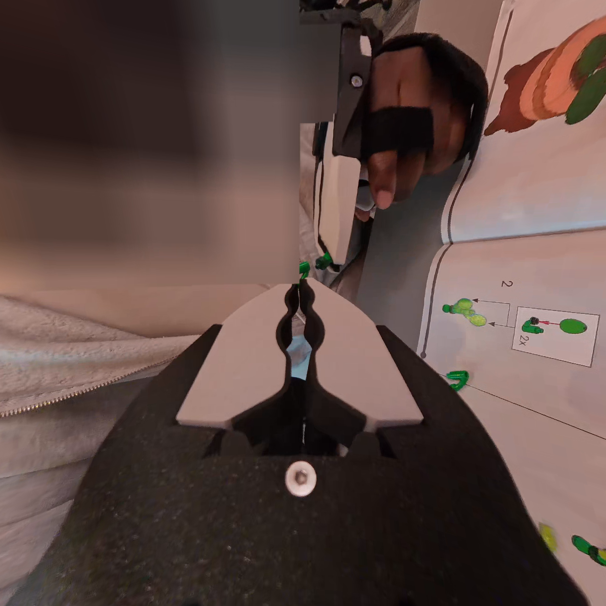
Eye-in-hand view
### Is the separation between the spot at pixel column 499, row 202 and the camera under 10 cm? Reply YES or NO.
NO.

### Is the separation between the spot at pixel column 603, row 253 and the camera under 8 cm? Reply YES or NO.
NO.

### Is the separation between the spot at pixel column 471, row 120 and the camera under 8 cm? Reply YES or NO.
NO.

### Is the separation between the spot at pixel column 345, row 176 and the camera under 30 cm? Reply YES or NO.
YES.

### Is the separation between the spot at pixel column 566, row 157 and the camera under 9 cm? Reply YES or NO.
NO.

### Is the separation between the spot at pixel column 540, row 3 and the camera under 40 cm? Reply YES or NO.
YES.

